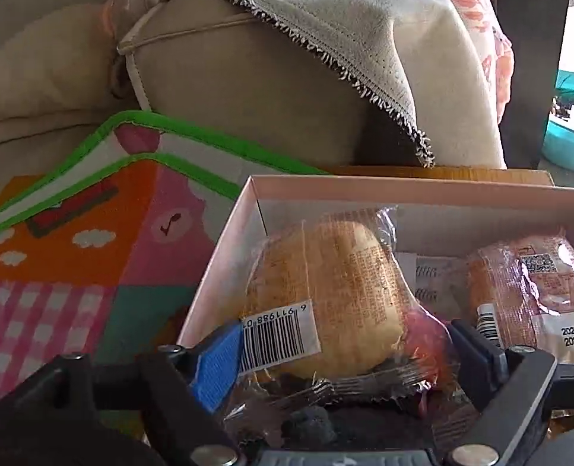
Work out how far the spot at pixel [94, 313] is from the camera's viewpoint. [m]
0.268
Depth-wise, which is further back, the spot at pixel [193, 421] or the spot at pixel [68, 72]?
spot at pixel [68, 72]
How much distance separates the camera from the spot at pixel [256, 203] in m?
0.226
